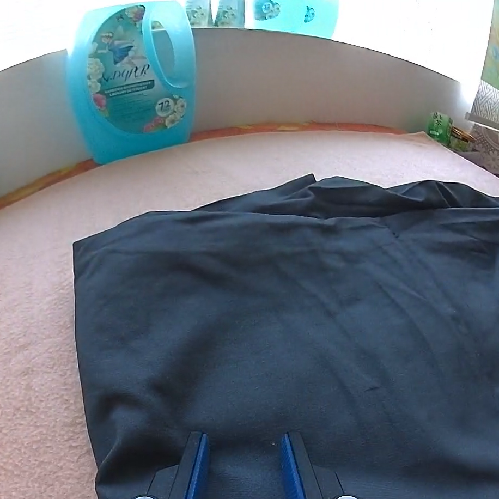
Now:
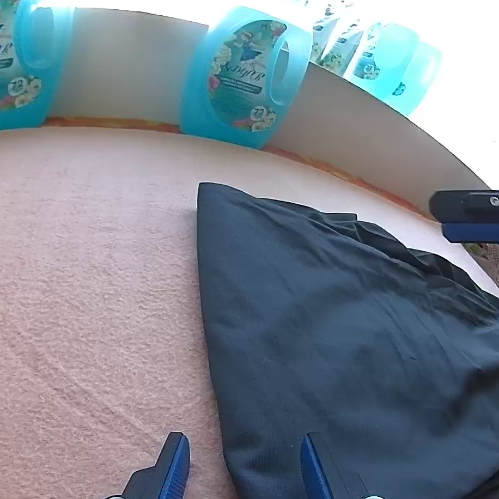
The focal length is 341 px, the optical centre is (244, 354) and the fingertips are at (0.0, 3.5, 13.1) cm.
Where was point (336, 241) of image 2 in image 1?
[278, 226]
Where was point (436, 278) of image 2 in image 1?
[414, 214]
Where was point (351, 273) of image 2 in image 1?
[294, 261]
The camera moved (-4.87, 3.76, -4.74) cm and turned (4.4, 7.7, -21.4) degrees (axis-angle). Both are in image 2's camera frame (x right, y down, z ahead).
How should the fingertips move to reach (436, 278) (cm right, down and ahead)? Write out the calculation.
Same point in image 1: (414, 214)
Lens distortion: too large to triangulate
Depth by eye: about 28.9 cm
Right of the camera: about 18.7 cm
Down from the camera: about -7.5 cm
Offset = (right, down, depth) - fingertips = (18.7, -7.5, 28.9) - (0.0, 3.5, 13.1) = (18.7, -11.0, 15.8) cm
Between the fingers? no
